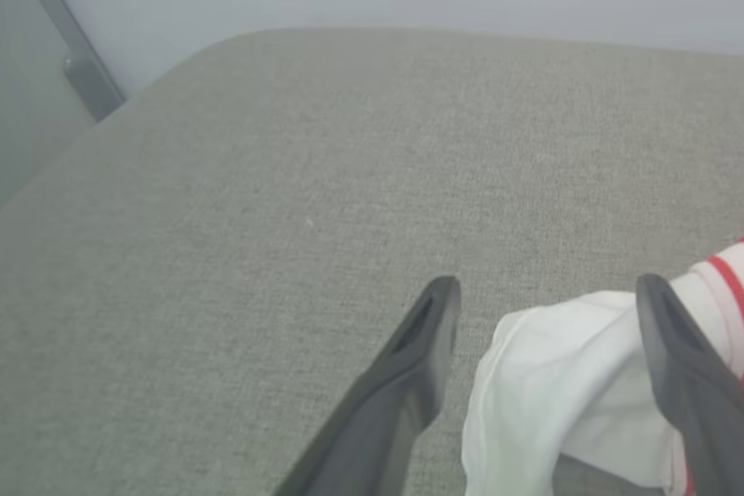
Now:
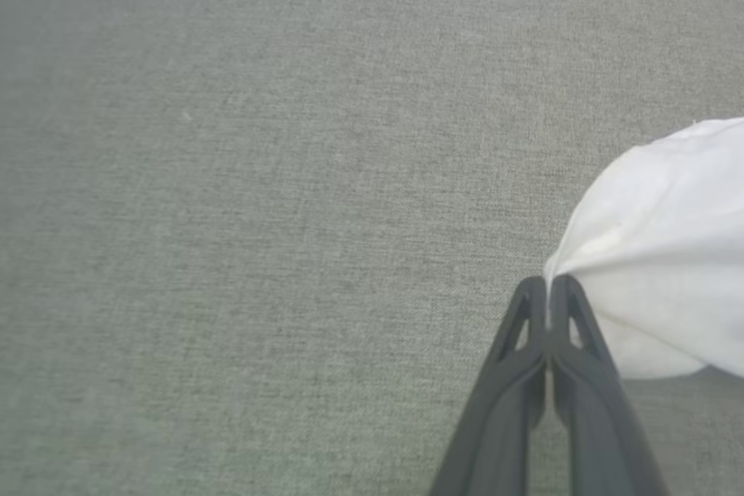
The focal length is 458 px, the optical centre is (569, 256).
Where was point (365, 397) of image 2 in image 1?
[465, 475]
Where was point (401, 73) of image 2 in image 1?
[488, 188]
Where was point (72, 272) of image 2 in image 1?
[205, 353]
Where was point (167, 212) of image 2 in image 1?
[292, 303]
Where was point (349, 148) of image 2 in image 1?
[447, 251]
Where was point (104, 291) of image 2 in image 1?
[234, 371]
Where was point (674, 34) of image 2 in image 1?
[718, 154]
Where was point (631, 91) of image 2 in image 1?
[685, 202]
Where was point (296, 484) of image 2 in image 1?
out of view
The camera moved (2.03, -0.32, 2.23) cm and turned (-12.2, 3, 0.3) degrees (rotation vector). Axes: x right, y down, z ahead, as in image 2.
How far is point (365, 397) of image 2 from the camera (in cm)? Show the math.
In image 1: (465, 475)
Lens distortion: small
Corrected for the turn = (465, 475) rotated by (12.2, -3, -0.3) degrees = (449, 367)
Disparity in x = 449 - 365 = 84 px
Pixels from centre = 449 - 569 = -120 px
Depth = (focal length * move right - pixels from centre * move ahead) / disparity = (458 * 2.03 - (-120) * 2.23) / 84 = (929.74 - (-267.6)) / 84 = 1197.34 / 84 = 14.3 cm
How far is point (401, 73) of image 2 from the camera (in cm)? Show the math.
In image 1: (488, 188)
Lens distortion: small
Corrected for the turn = (488, 188) rotated by (12.2, -3, -0.3) degrees = (457, 83)
Disparity in x = 457 - 401 = 56 px
Pixels from centre = 457 - 569 = -112 px
Depth = (focal length * move right - pixels from centre * move ahead) / disparity = (458 * 2.03 - (-112) * 2.23) / 56 = (929.74 - (-249.76)) / 56 = 1179.5 / 56 = 21.1 cm
